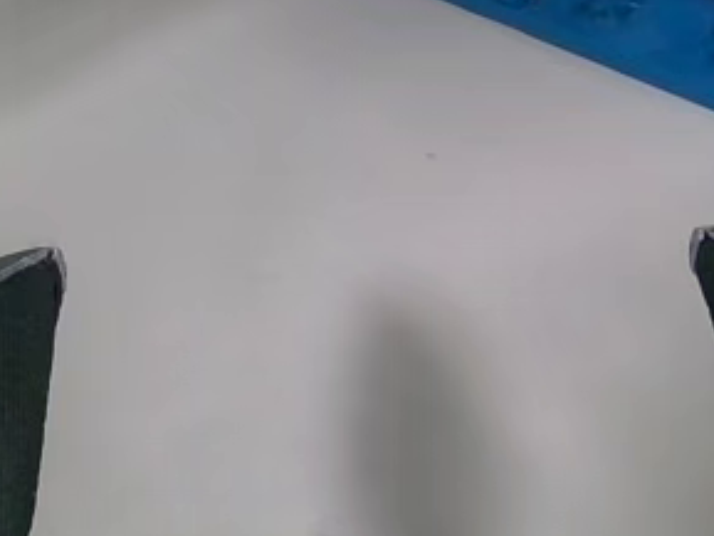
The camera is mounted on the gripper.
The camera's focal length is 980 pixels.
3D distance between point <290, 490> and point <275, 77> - 0.11 metres
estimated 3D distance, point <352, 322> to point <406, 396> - 0.02 metres
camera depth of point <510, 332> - 0.18 metres
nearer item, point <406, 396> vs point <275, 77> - Point <406, 396>
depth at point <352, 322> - 0.18 metres
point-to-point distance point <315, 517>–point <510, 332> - 0.05 metres
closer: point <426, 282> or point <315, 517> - Point <315, 517>
